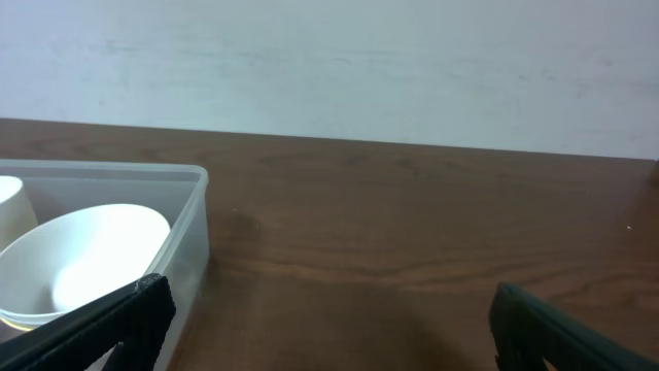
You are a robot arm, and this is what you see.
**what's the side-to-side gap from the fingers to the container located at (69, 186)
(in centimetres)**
Best guess: 23.6 centimetres to the left.

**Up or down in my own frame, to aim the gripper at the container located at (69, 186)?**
In the tool frame, pointing straight at the container located at (69, 186) requires the gripper to move down.

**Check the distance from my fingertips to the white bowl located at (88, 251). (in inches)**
About 10.6 inches straight-line.

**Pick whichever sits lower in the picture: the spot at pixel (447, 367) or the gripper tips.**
In the picture, the spot at pixel (447, 367) appears lower than the gripper tips.

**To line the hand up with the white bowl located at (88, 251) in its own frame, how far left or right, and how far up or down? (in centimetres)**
It's 20.0 centimetres to the left and 9.5 centimetres down in the gripper's frame.

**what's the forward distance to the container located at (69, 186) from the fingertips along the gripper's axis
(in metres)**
About 0.201 metres along the axis.

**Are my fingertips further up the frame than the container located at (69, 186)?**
No.

